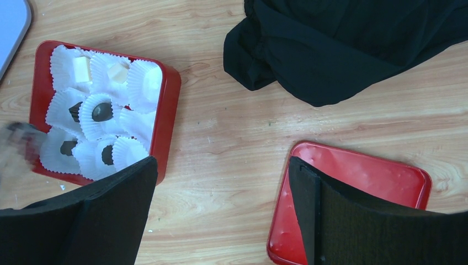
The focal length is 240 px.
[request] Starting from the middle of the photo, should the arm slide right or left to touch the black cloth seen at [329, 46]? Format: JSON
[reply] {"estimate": "right"}
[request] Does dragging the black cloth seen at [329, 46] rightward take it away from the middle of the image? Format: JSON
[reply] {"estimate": "yes"}
